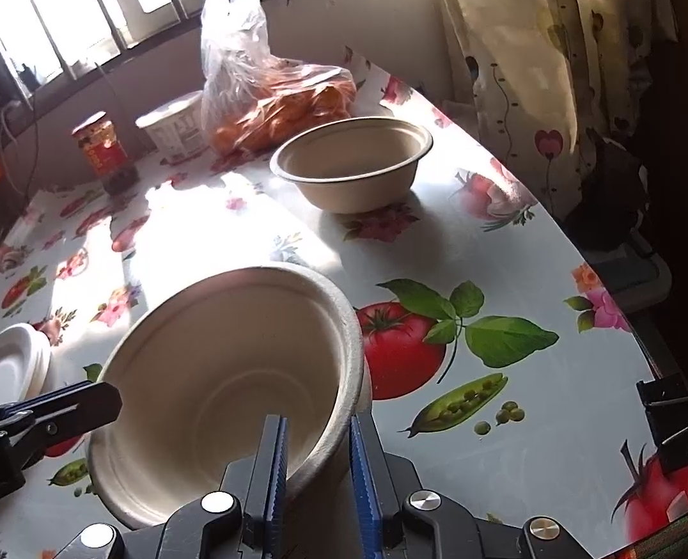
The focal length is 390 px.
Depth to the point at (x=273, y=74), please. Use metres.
0.478 meters
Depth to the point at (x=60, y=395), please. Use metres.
0.128 meters
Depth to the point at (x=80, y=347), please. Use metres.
0.293 meters
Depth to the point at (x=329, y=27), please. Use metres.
0.643 meters
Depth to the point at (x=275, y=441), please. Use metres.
0.098 meters
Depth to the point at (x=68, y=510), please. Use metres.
0.175 meters
